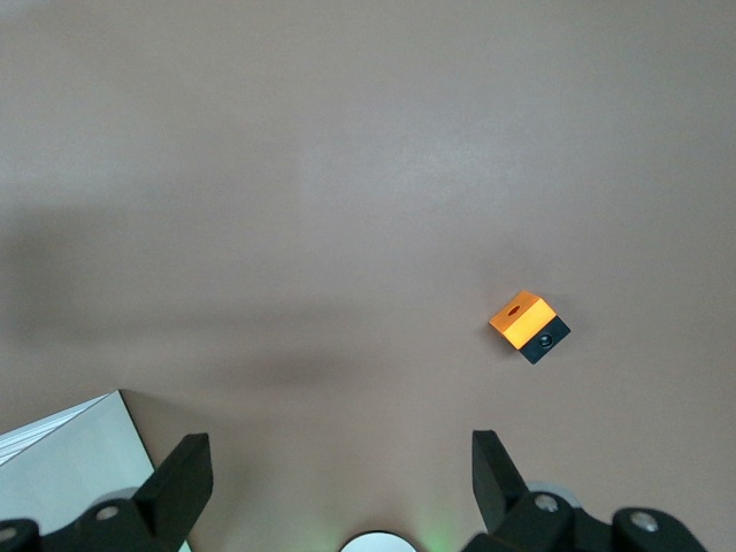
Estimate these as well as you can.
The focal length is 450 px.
Q: Tell me the distance from the camera to the table at <344, 173>. (Unit: cm) A rough figure will do. Leave out the unit.
A: 65
Q: When you look at this picture and think about how far things are from the camera, which would you say is nearer, the point at <188, 50> or the point at <142, 512>?
A: point at <142, 512>
Q: Estimate the true distance between the point at <580, 102> and the table at <344, 173>. (Unit: cm) A rough figure will do. Leave out the unit.
A: 35
Q: Where along the depth axis is the point at <115, 485>, counting from the camera? (Unit: cm) A rough figure will do. Leave out the unit.
A: 61
Q: Taking 30 cm as the threshold, is the point at <580, 102> beyond it from the camera?
A: yes
Q: Estimate the camera's range to the point at <599, 54>. (Unit: cm) A rough figure will do. Leave out the unit.
A: 63
